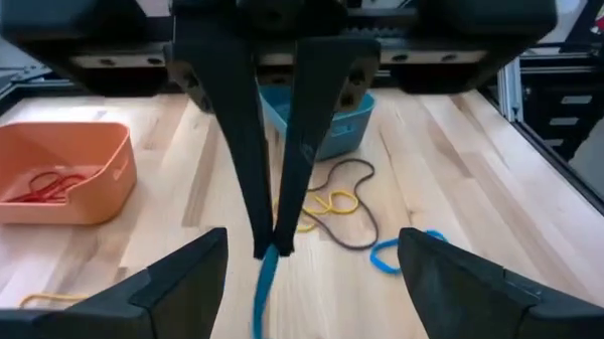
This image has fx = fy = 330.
Say the depth of the orange basket at column 46, row 186. 34.9 cm.
Compared with the jaws, is the orange basket at column 46, row 186 on the left or the right? Left.
